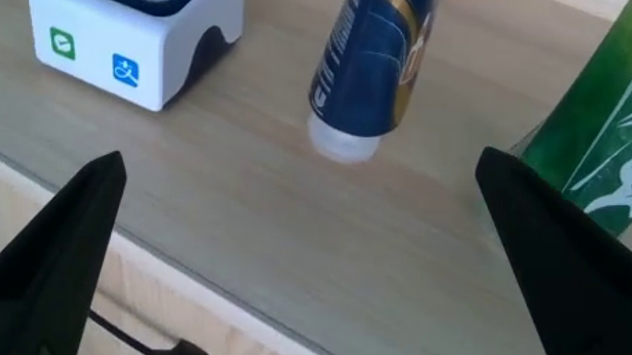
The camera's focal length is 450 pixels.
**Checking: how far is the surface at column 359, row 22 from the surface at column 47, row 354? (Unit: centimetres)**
17.9 cm

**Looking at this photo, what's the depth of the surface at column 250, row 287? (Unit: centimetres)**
22.1 cm

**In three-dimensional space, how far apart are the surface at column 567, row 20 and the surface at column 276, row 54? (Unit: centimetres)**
31.5 cm

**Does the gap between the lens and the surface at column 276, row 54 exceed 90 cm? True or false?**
False

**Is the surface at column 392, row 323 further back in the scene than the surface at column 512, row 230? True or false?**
True

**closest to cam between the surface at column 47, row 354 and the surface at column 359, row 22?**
The surface at column 47, row 354

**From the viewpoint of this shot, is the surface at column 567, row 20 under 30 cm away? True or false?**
False

